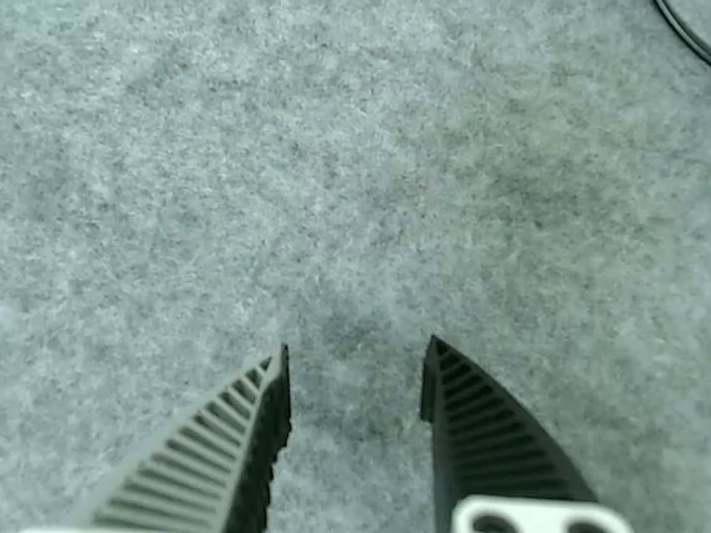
### In this picture, how far from the camera is point (x=317, y=418)?
[1] 0.234m [2] 0.153m
[2] 0.153m

### Give the depth of point (x=292, y=522) relative to the camera.
[1] 0.084m [2] 0.150m
[2] 0.150m

### Distance from camera to point (x=563, y=53) minus distance to point (x=136, y=422): what is it?
[1] 0.015m [2] 0.009m [3] 0.026m
[3] 0.026m

### Length of the straight line joining point (x=292, y=522) and point (x=136, y=422)?
[1] 0.049m [2] 0.020m [3] 0.013m [4] 0.031m
[1] 0.049m

### Taking depth into account, what's the distance between point (x=472, y=351) and point (x=52, y=414)?
[1] 0.113m [2] 0.465m [3] 0.943m [4] 0.229m
[1] 0.113m

